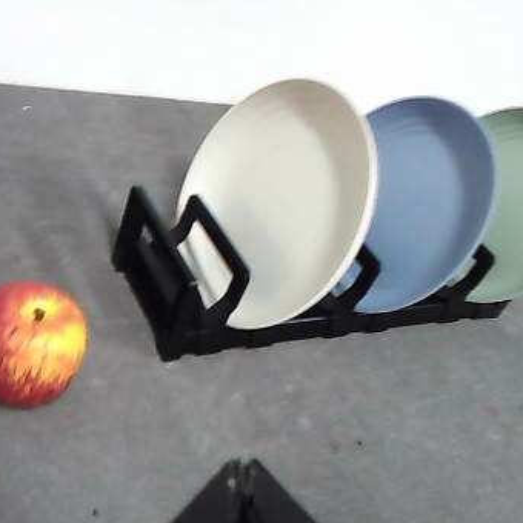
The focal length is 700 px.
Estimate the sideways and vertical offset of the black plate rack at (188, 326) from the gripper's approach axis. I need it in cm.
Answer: 4.1 to the left, 10.2 down
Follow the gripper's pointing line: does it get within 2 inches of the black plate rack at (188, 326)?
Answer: No.
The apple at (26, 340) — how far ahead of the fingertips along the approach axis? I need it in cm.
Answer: 27.9
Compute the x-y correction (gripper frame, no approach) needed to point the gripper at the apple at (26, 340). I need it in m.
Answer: 0.129 to the left, 0.074 down
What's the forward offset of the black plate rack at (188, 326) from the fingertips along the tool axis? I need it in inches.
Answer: 15.1
